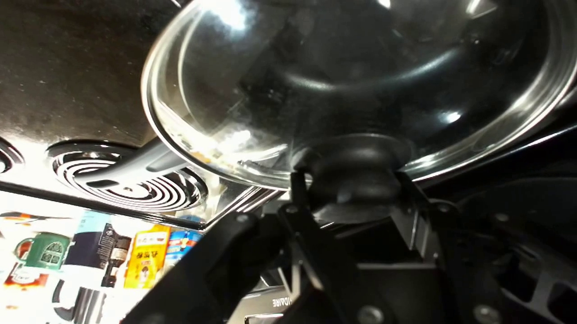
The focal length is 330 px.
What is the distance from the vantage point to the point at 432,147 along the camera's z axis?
186 mm

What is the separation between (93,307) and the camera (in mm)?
1171

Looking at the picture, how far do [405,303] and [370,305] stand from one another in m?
0.02

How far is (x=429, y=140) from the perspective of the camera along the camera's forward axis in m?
0.18

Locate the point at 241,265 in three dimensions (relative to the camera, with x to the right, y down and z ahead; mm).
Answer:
(-17, 36, 115)

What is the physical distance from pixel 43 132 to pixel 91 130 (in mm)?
66

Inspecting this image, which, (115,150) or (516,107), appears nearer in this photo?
(516,107)

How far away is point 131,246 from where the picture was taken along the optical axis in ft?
2.76

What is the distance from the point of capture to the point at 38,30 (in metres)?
0.26

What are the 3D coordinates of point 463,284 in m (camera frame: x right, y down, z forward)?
(0.041, 0.029, 0.079)

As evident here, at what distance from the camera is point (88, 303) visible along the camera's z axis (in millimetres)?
1173

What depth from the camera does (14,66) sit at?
30.1cm

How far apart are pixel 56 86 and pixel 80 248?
539mm

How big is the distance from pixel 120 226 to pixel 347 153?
726 millimetres

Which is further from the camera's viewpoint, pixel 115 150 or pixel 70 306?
pixel 70 306

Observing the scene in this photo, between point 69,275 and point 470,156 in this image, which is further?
point 69,275

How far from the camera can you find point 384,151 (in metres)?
0.16
